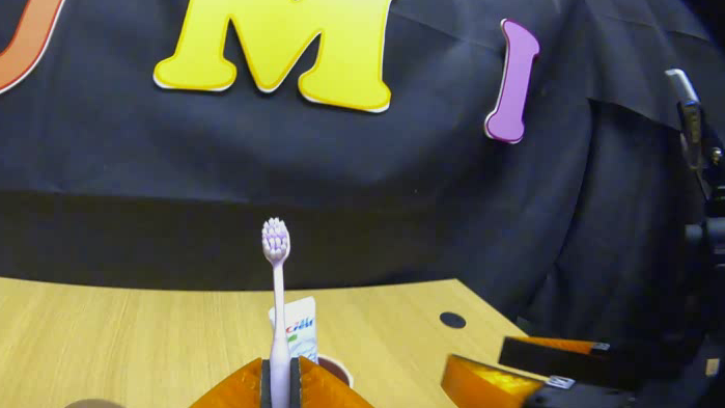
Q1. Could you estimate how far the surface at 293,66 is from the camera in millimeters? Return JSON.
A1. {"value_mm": 458}

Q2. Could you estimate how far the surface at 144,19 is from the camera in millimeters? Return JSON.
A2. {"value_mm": 332}

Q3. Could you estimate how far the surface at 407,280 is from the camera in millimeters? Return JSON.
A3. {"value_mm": 726}

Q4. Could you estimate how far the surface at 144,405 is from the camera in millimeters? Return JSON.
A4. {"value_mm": 245}

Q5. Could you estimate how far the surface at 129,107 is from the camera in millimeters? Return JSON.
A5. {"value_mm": 361}

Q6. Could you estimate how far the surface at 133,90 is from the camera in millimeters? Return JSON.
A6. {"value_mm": 358}

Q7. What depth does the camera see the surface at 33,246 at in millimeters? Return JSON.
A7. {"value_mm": 328}

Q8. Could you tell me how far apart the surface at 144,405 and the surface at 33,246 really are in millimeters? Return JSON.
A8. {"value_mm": 352}

